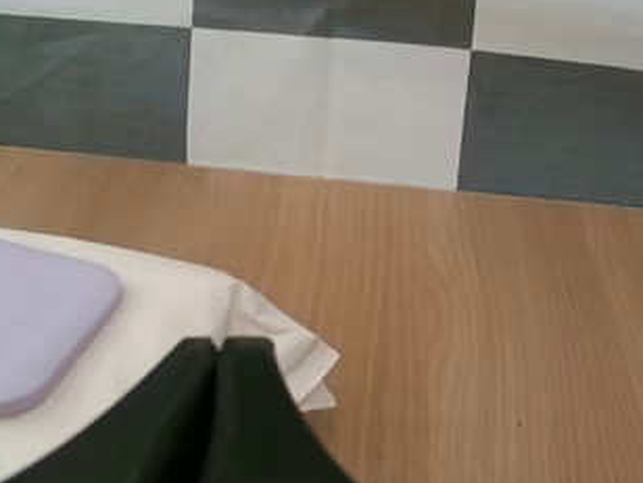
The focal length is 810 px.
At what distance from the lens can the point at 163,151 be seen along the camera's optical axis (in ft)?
1.542

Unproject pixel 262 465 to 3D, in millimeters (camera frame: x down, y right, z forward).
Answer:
(21, -6, 80)

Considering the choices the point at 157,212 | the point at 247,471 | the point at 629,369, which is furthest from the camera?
the point at 157,212

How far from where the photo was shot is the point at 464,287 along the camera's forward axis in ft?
1.274

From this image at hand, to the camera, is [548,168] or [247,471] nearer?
[247,471]

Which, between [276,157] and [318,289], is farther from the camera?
[276,157]

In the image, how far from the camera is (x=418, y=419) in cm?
31.8

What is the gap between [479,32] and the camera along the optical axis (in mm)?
419

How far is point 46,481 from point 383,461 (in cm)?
23.9

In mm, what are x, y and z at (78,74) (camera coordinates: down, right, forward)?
(-96, -140, 457)

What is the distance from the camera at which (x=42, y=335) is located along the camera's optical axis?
0.230 m

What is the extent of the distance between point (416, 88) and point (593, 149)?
103mm

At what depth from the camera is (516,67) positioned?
0.426 meters

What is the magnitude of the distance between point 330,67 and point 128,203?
0.133 meters

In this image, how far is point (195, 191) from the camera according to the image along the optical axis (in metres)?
0.448

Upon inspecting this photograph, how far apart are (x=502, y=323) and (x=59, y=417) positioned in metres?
0.213

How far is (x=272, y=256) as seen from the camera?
0.401 m

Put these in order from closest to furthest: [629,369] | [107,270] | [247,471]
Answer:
[247,471] → [107,270] → [629,369]

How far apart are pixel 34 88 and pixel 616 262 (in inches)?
13.19

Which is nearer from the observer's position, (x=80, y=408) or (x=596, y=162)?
(x=80, y=408)

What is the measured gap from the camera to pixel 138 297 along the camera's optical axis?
0.837 ft

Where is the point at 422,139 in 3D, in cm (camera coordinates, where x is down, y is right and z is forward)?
(-5.8, 5.7, 45.6)

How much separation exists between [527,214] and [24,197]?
0.272 m
